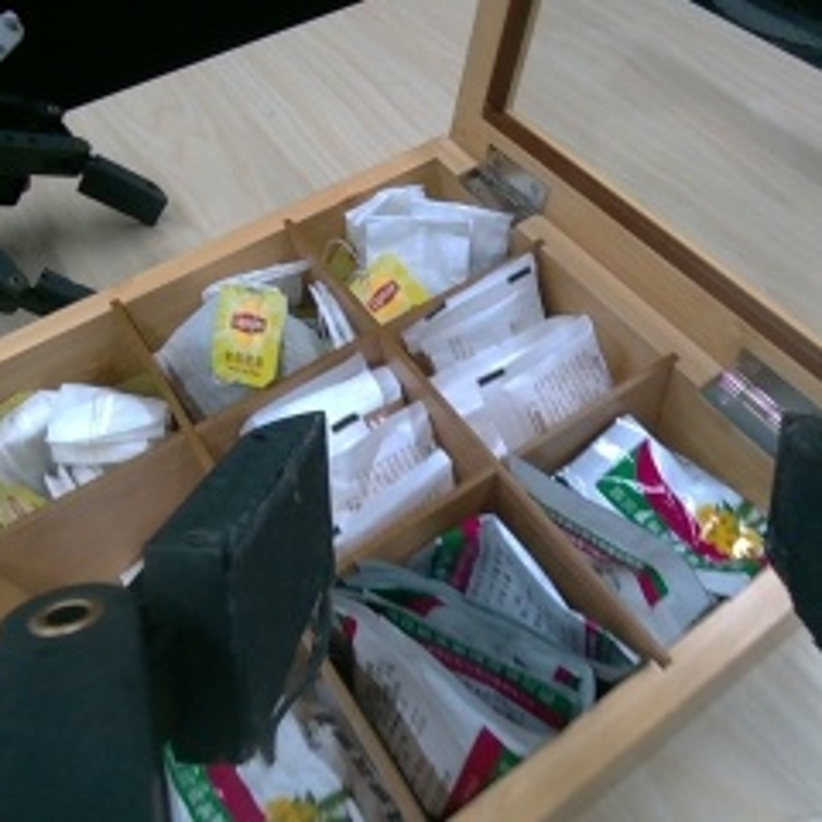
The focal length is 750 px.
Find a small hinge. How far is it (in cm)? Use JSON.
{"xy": [498, 179], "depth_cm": 29.7}
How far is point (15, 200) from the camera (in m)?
0.379
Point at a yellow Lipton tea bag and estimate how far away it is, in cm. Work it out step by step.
Position in the image: (251, 313)
Edge pixels: (243, 381), (253, 289)
Apparent size = √((253 − 243)² + (381 − 289)²) = 93 px
Actual size ≈ 3.0 cm
Distance = focal length × actual size / apparent size = 750 × 3.0 / 93 = 24.2 cm
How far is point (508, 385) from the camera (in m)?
0.252
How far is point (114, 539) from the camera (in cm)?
24.3
